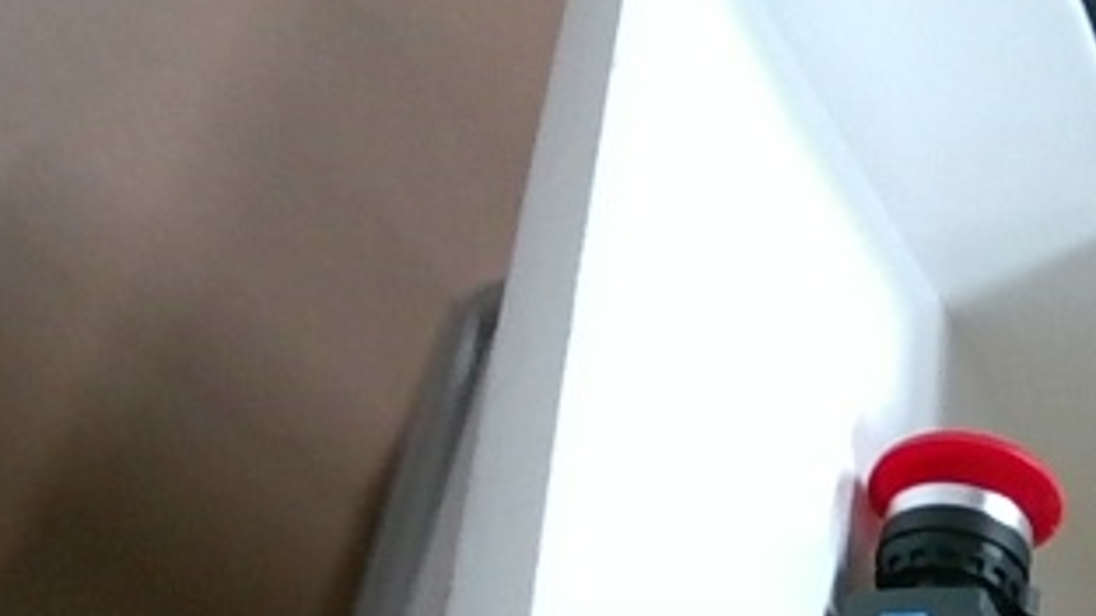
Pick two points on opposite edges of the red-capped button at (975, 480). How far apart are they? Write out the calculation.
True size ~ 3.6 cm
Endpoints: (879, 461), (1061, 497)
Size in pixels = sqrt((1061 - 879)**2 + (497 - 461)**2) = 186 px
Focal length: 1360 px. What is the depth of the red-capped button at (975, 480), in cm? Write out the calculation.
Depth = focal length * true size / size in pixels = 1360 * 3.6 / 186 = 26.3 cm
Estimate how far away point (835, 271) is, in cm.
29.8
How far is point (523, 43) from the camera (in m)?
0.49
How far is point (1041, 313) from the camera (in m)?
0.33
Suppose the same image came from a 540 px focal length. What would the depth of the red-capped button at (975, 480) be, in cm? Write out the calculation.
Depth = focal length * true size / size in pixels = 540 * 3.6 / 186 = 10.5 cm
